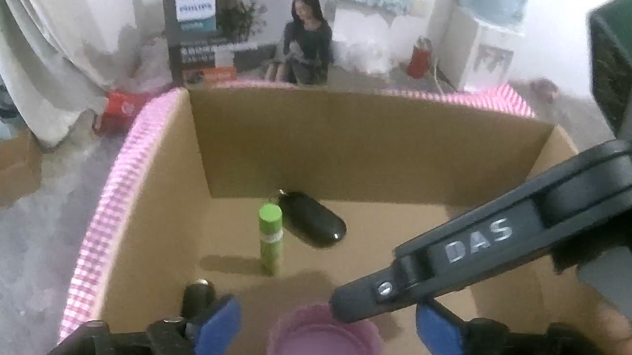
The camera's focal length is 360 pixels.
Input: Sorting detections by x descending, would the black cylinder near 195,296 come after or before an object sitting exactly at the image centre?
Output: After.
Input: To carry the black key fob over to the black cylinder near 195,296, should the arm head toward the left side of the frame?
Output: Yes.
